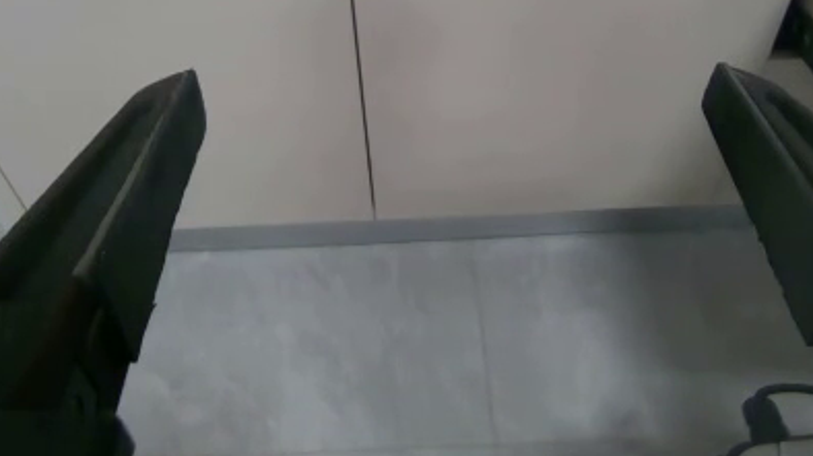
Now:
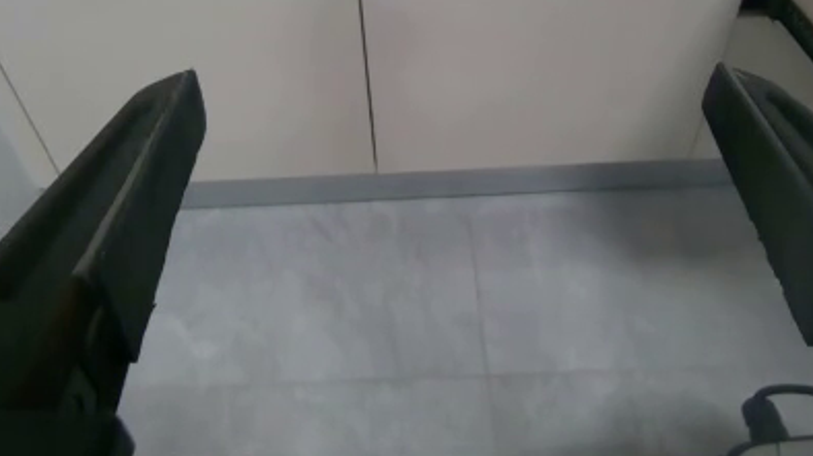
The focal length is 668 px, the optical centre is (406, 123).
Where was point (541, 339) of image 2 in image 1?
[553, 402]
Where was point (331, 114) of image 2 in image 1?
[326, 161]
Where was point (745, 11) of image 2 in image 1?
[781, 51]
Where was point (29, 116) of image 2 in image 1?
out of view
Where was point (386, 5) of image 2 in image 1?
[386, 48]
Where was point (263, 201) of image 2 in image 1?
[254, 243]
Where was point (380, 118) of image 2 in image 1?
[379, 164]
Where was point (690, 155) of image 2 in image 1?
[713, 201]
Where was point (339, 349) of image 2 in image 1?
[335, 413]
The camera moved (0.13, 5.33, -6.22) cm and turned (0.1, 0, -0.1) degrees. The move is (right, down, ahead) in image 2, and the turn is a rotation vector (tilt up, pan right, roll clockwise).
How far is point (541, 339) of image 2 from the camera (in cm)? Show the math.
Match in image 1: (553, 402)
Lens distortion: small
Without the rotation = (553, 402) rotated by (-0.1, 0, 0.1) degrees = (553, 404)
Disparity in y = 404 − 339 = 65 px
Pixels from centre = 404 − 123 = 281 px
Depth = (focal length × move down − pixels from centre × move ahead) / disparity = (668 × 5.33 − 281 × (-6.22)) / 65 = (3560.44 − (-1747.82)) / 65 = 5308.26 / 65 = 81.7 cm
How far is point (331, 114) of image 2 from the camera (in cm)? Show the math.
Match in image 1: (326, 161)
Lens distortion: small
Without the rotation = (326, 161) rotated by (-0.1, 0, 0.1) degrees = (326, 162)
Disparity in y = 162 − 114 = 48 px
Pixels from centre = 162 − 123 = 39 px
Depth = (focal length × move down − pixels from centre × move ahead) / disparity = (668 × 5.33 − 39 × (-6.22)) / 48 = (3560.44 − (-242.58)) / 48 = 3803.02 / 48 = 79.2 cm
